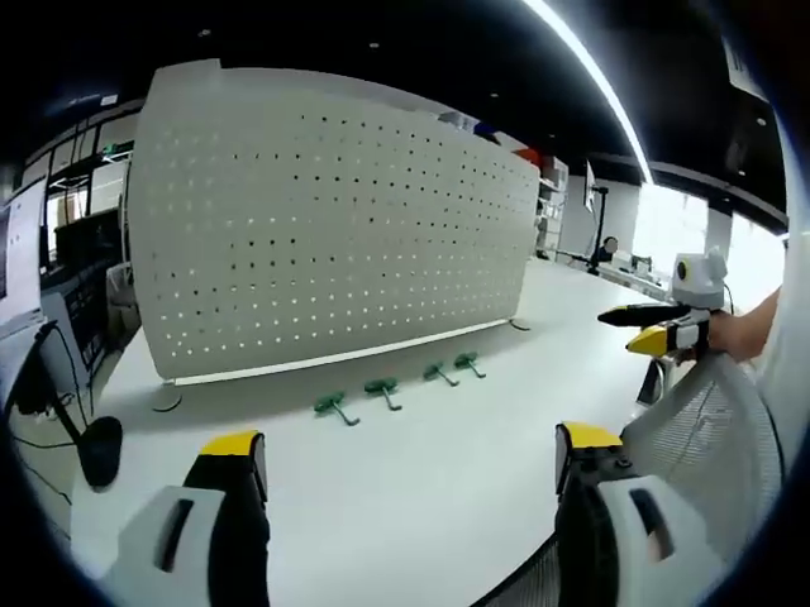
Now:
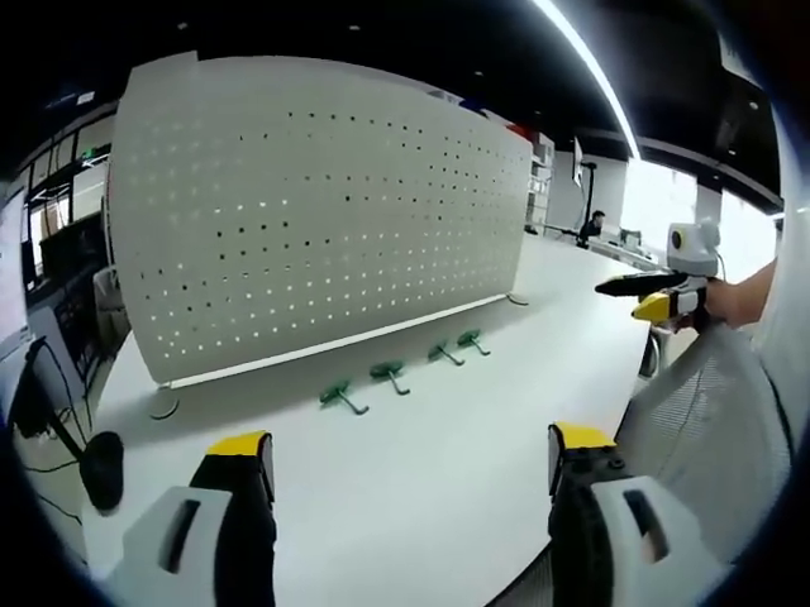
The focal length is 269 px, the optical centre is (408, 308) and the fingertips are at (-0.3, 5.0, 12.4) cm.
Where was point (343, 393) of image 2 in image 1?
[338, 404]
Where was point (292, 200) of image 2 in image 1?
[302, 217]
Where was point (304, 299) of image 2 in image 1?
[307, 312]
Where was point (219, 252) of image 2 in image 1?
[230, 262]
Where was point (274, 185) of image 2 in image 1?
[284, 202]
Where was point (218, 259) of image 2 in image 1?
[229, 269]
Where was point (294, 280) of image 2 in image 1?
[299, 294]
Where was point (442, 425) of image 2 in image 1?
[431, 441]
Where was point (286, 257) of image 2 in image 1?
[292, 272]
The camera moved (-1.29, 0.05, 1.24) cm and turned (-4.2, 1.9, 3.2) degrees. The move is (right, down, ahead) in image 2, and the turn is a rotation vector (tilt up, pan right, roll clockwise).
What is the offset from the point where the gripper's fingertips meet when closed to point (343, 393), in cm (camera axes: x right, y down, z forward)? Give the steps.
Match in image 1: (338, 404)
Lens distortion: small
With the camera's turn undone = (338, 404) rotated by (4.2, -1.9, -3.2) degrees = (335, 387)
Disparity in x = 335 - 343 = -8 px, too small to triangulate
Depth: about 29.2 cm
Right of the camera: about -7.4 cm
Down from the camera: about 9.7 cm
From the fingertips = (right, down, depth) - fingertips = (-7.4, 9.7, 29.2) - (-0.3, 5.0, 12.4) = (-7.1, 4.7, 16.8) cm
Is that point where the fingertips would close? no
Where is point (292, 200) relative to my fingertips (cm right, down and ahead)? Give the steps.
Match in image 1: (302, 217)
Lens distortion: too large to triangulate
Depth: about 26.4 cm
Right of the camera: about -13.0 cm
Down from the camera: about -12.2 cm
From the fingertips = (right, down, depth) - fingertips = (-13.0, -12.2, 26.4) - (-0.3, 5.0, 12.4) = (-12.7, -17.2, 14.0) cm
Is that point where the fingertips would close? no
